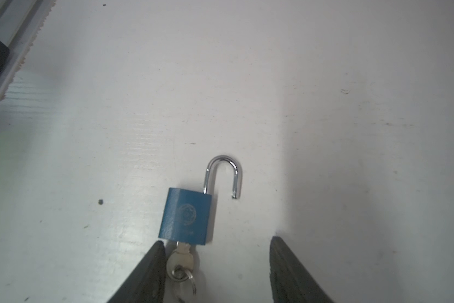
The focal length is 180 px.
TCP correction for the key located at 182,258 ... 15 mm left, then 2 mm down.
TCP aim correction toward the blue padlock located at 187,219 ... 12 mm left, then 14 mm up.
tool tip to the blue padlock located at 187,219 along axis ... 8 mm.
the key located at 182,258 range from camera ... 93 mm.
